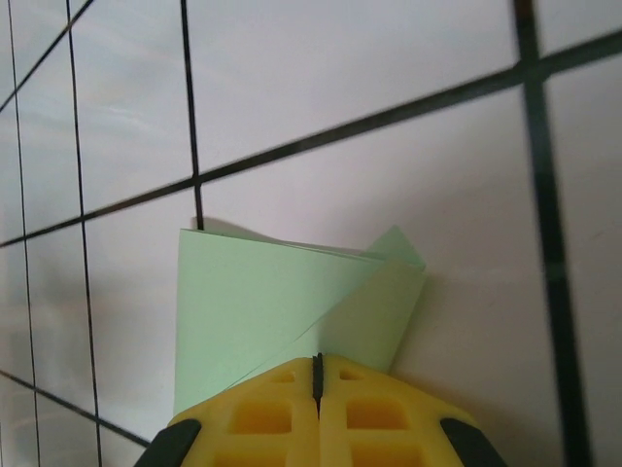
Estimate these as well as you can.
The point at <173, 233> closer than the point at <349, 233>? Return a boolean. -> False
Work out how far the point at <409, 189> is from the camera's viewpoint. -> 8.1 cm.
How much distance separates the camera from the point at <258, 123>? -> 11.0 cm.
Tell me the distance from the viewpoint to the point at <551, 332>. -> 6.6 cm.
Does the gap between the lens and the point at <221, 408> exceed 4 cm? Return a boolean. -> True
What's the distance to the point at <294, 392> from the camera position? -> 7.3 cm.
